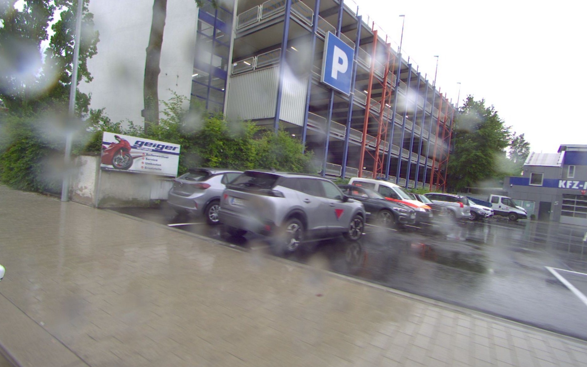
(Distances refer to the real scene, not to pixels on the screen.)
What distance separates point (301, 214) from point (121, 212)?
5.50 m

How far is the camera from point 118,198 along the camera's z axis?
29.0 feet

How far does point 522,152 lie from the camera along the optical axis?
75295 millimetres

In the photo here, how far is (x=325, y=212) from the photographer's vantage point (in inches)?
268

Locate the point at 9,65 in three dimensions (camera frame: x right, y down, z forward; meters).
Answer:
(-14.18, -5.66, 15.47)

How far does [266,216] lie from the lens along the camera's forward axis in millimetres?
5602

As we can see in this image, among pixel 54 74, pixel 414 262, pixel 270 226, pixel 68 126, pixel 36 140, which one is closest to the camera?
pixel 270 226

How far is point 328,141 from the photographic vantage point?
22.4 metres

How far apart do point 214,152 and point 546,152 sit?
46368mm

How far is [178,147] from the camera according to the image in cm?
990

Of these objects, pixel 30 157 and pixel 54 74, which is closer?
pixel 30 157

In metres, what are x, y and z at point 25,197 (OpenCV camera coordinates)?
(-7.59, 0.39, 8.68)

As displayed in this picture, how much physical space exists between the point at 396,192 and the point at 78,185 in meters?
12.4

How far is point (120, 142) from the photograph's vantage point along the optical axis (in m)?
8.64

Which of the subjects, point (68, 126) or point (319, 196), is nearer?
point (319, 196)

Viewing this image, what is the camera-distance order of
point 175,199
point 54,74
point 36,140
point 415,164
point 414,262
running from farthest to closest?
1. point 415,164
2. point 54,74
3. point 36,140
4. point 175,199
5. point 414,262

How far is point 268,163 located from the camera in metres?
13.6

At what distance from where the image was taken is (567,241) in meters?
34.3

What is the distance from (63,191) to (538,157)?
4758 cm

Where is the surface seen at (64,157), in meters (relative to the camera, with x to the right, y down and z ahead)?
(-6.82, -0.74, 9.17)

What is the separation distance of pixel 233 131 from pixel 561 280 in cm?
1052

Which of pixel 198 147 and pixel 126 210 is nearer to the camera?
pixel 126 210

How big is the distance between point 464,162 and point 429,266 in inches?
1485
